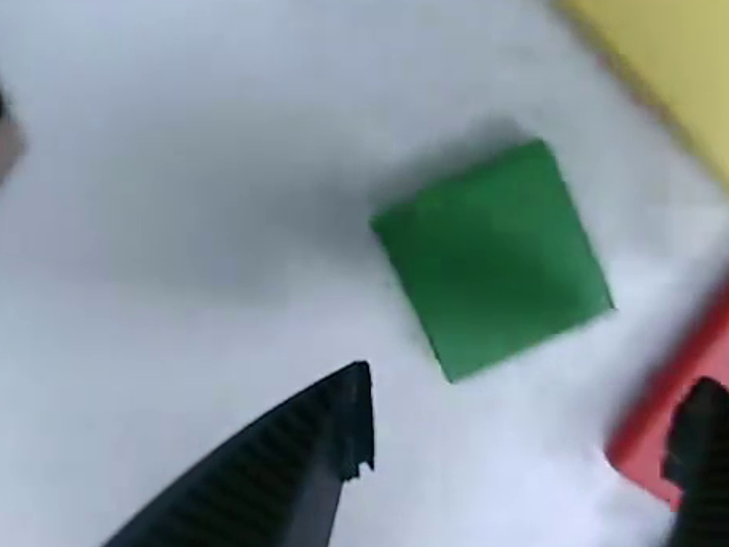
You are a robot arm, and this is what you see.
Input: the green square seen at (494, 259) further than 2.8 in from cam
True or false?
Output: True
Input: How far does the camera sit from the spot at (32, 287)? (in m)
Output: Roughly 0.142 m
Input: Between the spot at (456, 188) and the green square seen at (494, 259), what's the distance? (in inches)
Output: Roughly 0.6 in
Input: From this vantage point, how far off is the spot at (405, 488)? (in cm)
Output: Roughly 15.3 cm
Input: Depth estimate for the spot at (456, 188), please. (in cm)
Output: Roughly 13.1 cm
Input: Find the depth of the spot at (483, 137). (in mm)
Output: Roughly 134 mm
